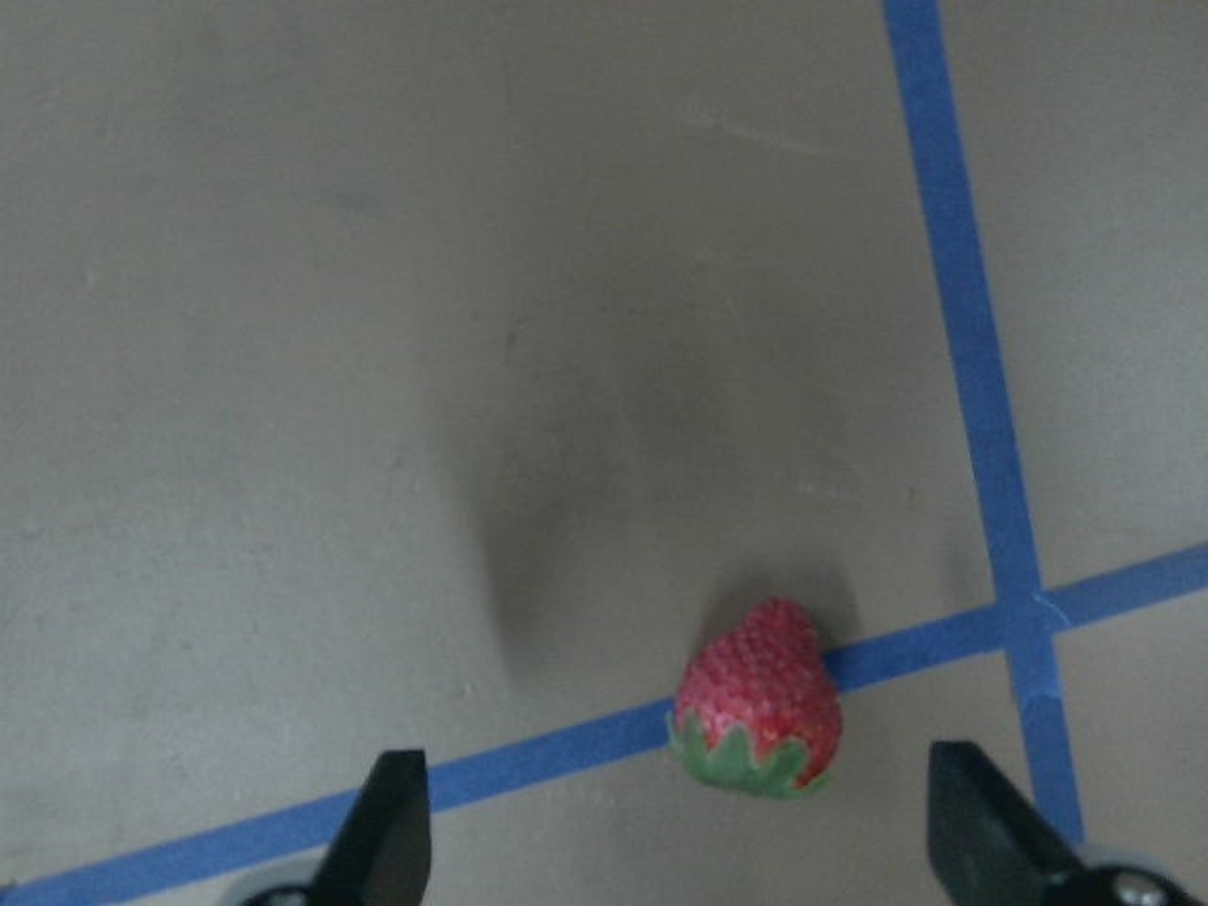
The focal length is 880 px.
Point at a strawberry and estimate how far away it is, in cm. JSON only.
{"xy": [757, 725], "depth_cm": 15.1}
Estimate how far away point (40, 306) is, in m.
0.157
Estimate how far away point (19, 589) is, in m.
0.165
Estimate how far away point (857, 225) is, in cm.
16.6
